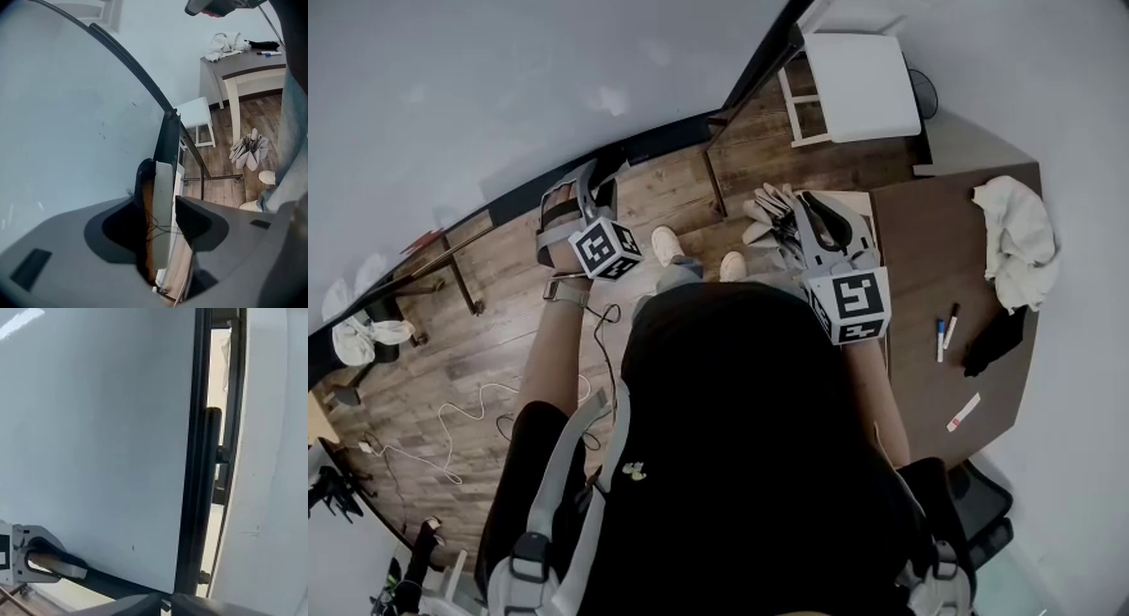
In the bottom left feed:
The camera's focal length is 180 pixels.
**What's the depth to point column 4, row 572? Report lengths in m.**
approximately 0.198m

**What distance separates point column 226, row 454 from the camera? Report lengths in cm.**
approximately 22.9cm

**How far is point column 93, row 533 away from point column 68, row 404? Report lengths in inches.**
approximately 9.5in

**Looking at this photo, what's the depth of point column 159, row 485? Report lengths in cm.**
approximately 27.2cm

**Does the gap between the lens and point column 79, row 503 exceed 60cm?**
no

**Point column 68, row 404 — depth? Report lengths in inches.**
approximately 12.7in

